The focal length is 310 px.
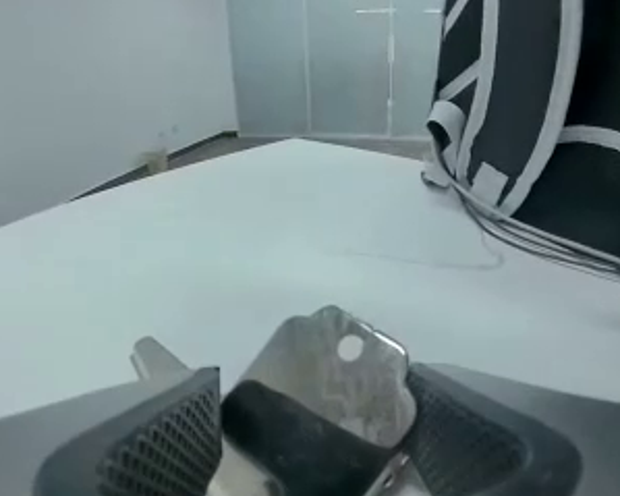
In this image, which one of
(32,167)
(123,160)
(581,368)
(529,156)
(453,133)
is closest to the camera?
(581,368)

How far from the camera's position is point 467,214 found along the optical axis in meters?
0.273

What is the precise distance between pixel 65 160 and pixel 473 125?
2.888m

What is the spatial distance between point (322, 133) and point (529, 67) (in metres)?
4.175

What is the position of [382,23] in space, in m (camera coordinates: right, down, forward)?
(0.868, -2.677, 3.155)

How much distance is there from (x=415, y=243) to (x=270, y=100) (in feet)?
14.244

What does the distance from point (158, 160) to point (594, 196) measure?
3347 mm

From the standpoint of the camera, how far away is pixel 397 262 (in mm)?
223

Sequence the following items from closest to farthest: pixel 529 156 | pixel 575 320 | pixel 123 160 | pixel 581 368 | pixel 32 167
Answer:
1. pixel 581 368
2. pixel 575 320
3. pixel 529 156
4. pixel 32 167
5. pixel 123 160

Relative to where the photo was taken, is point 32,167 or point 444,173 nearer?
point 444,173

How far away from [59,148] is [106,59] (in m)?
0.943

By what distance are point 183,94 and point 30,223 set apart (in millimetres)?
3679

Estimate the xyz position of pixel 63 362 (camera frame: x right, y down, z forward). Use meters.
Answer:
(-0.140, 0.068, 0.149)

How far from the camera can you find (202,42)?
11.214 feet

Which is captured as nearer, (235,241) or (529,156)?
(529,156)

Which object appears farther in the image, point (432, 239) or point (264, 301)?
point (432, 239)

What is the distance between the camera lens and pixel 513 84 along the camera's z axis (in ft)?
0.573

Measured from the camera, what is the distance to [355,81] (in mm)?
3611

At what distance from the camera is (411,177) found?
1.208 feet

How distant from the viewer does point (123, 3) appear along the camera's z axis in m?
2.189

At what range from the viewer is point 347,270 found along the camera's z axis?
0.219 meters

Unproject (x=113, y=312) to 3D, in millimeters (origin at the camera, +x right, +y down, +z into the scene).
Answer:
(-129, 44, 187)

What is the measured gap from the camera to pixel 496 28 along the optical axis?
163 mm
